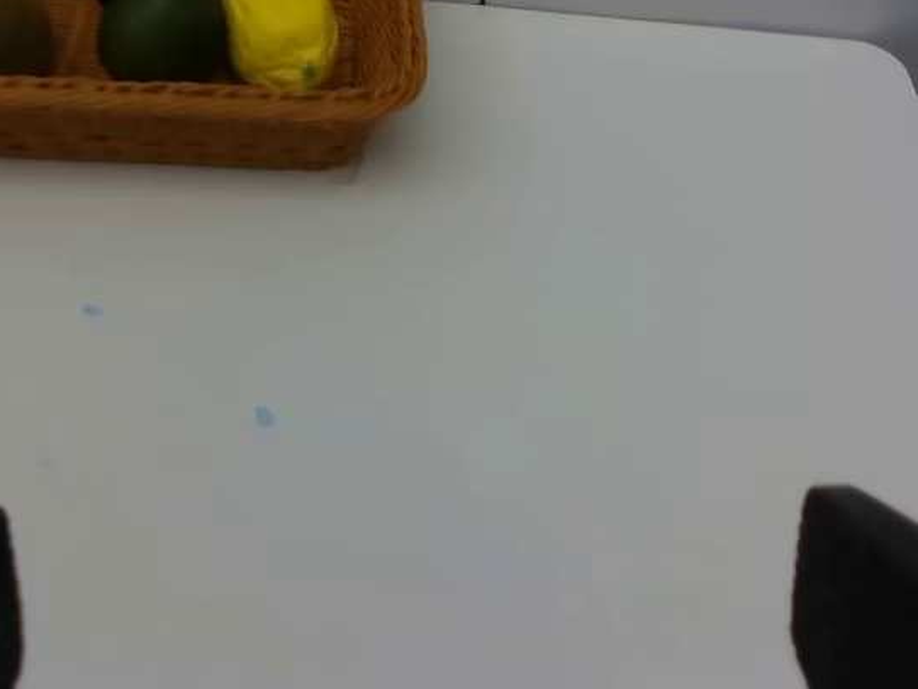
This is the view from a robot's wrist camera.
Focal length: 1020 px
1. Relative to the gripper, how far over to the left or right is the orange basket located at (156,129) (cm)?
11.3 centimeters to the left
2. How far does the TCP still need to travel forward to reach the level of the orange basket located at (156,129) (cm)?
41.5 centimeters
